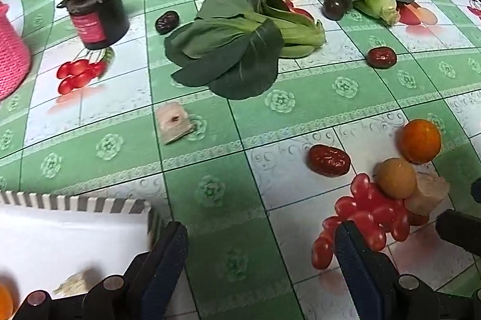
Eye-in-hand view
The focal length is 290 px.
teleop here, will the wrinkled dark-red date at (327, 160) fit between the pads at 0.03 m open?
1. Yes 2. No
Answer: 1
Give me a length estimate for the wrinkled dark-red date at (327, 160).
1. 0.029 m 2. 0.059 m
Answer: 1
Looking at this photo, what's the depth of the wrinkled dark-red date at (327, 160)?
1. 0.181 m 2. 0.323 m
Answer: 1
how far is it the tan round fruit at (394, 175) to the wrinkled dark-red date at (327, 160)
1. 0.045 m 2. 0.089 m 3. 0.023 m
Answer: 1
